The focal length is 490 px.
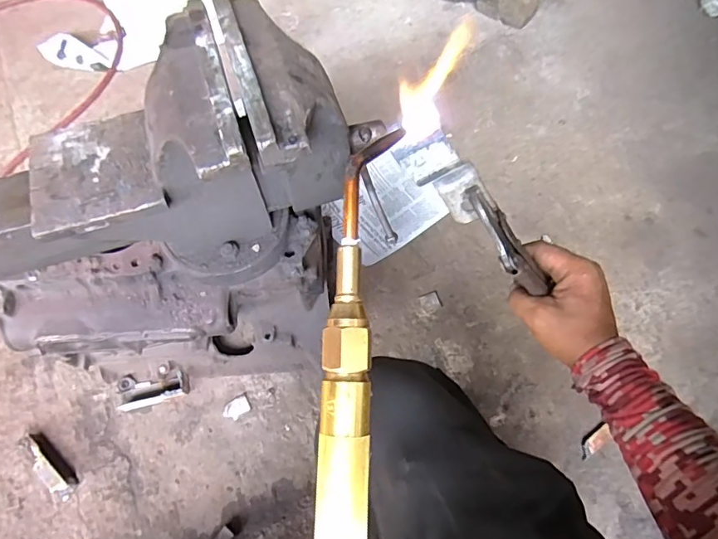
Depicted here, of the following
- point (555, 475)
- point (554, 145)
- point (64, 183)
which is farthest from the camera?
point (554, 145)

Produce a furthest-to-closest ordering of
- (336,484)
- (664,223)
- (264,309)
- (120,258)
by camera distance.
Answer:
(664,223)
(264,309)
(120,258)
(336,484)

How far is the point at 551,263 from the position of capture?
1.418 ft

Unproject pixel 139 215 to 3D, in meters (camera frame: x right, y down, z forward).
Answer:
(-0.222, -0.053, 0.503)

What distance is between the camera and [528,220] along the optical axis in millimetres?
1046

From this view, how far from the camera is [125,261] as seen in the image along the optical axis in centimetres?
65.5

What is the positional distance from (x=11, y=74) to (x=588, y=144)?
145.4 cm

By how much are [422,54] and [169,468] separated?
3.579 feet

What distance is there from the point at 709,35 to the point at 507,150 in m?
0.641

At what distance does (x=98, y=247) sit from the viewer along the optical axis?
54.5cm

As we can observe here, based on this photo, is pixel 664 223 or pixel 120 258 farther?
pixel 664 223

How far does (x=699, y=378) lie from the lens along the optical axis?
86.3cm

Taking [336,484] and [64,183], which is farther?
[64,183]

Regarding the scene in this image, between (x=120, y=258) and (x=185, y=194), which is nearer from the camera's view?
(x=185, y=194)

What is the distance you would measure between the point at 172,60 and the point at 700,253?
997mm

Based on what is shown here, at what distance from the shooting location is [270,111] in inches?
17.34

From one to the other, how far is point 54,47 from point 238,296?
1.006 meters

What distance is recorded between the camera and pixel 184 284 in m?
0.678

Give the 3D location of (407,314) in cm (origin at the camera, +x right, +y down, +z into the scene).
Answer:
(9.5, 9.0, 94.3)

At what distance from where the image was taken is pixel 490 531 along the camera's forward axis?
1.213 ft

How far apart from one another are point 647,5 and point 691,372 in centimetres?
101.4

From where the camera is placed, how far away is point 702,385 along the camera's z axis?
0.856 m

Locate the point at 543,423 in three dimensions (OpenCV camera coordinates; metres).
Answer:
(0.322, 0.270, 0.834)
